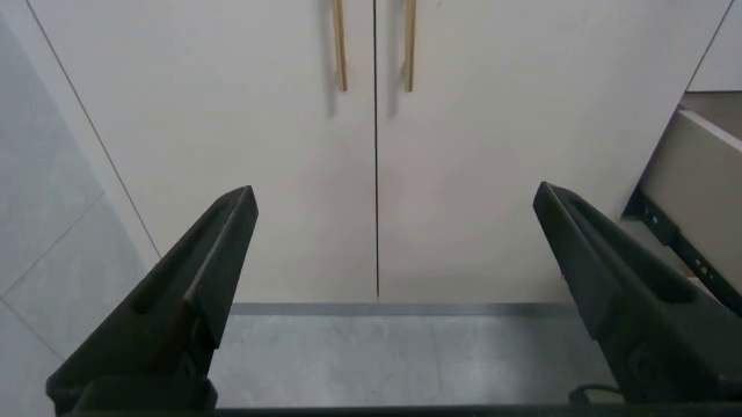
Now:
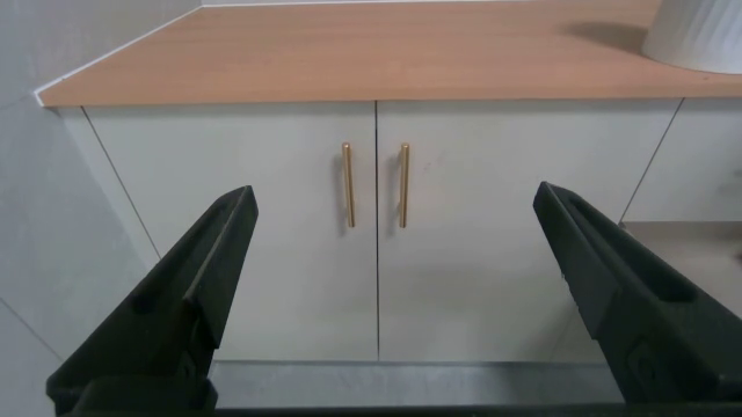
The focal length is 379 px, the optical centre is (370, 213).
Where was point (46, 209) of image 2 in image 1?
out of view
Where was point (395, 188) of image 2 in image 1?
[399, 37]
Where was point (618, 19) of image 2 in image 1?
out of view
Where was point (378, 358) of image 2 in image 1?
[378, 301]
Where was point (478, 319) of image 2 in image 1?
[497, 243]
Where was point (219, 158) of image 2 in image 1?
out of view
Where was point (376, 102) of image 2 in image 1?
out of view
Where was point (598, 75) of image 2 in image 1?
out of view
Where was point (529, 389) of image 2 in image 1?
[554, 341]
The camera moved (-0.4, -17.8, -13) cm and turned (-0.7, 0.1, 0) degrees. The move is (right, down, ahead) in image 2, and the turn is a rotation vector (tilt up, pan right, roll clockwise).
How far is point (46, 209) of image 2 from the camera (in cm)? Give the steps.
In image 1: out of view, so can't triangulate
Estimated depth ≈ 50.6 cm
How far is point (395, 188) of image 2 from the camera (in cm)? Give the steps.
In image 1: (399, 37)
Lens distortion: small
Without the rotation = (399, 37) rotated by (0.7, -0.1, 0) degrees = (399, 31)
Parallax in y = 31 - 188 = -157 px
Pixels from centre = 31 - 213 = -182 px
Depth = (focal length * move down - pixels from centre * move ahead) / parallax = (379 * (-17.8) - (-182) * (-13)) / (-157) = (-6746.2 - 2366) / (-157) = -9112.2 / (-157) = 58.0 cm
